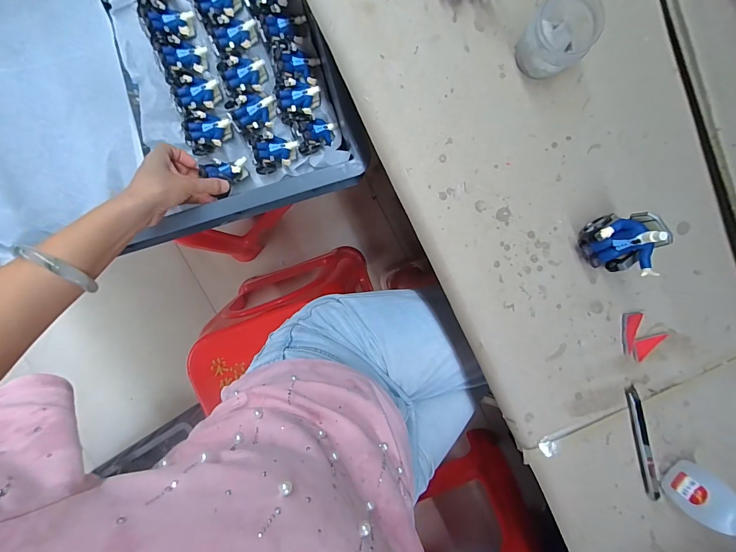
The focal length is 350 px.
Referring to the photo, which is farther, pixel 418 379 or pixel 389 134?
pixel 418 379

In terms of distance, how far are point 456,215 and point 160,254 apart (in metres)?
1.051

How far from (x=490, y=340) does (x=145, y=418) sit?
1213mm

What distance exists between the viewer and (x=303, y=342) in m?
0.459

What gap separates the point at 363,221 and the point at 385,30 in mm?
724

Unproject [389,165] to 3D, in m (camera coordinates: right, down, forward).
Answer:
(0.021, -0.106, 0.332)

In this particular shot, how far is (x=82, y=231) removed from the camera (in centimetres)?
31.7

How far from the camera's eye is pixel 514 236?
33.8 cm

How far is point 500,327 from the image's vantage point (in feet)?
1.136

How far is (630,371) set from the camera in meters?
0.353

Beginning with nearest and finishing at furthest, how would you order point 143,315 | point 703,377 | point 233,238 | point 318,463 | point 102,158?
point 318,463 → point 703,377 → point 102,158 → point 233,238 → point 143,315

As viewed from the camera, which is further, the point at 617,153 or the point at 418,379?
the point at 418,379

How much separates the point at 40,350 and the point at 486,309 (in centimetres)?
132.6

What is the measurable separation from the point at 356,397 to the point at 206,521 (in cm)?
23.4

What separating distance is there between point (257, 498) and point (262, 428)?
12.6 centimetres

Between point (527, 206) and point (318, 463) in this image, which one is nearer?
point (318, 463)

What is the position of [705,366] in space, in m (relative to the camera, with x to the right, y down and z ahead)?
(0.343, 0.092, 0.353)

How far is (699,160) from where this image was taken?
12.87 inches

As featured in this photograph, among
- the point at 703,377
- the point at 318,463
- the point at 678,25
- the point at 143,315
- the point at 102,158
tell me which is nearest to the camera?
the point at 318,463

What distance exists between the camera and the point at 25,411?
0.617 ft

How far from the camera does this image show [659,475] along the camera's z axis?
1.192ft

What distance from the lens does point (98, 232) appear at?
328 mm

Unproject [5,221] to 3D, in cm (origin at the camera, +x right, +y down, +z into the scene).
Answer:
(-52.5, -7.9, 50.2)
